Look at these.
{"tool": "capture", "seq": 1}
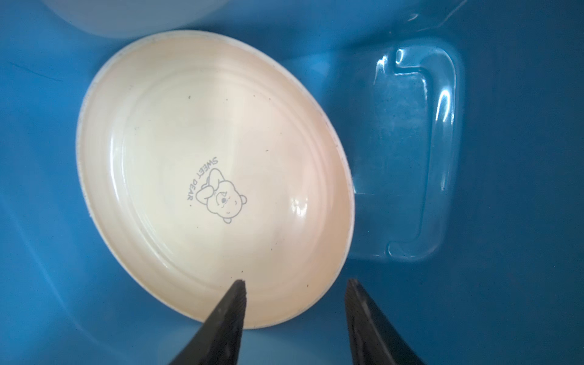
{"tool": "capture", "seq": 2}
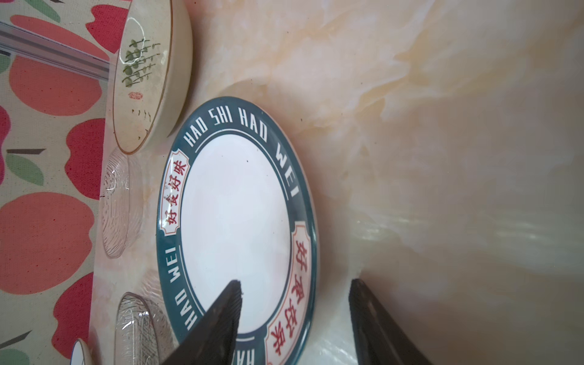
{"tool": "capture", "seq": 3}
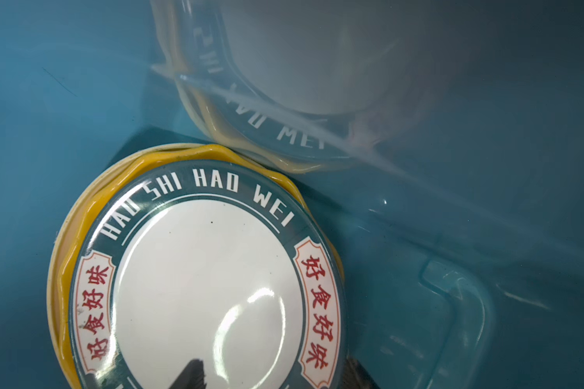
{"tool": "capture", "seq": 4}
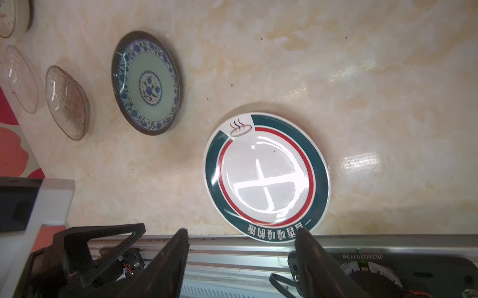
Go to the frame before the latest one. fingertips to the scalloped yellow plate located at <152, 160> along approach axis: 4.1in.
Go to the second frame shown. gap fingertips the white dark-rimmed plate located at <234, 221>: 2.9in.
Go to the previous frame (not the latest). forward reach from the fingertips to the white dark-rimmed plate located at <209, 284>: 2.9in.
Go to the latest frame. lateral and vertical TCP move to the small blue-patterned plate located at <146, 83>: Left 6.3in, up 1.7in.
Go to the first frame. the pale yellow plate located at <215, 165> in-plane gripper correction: Left 2.4in, up 0.8in.
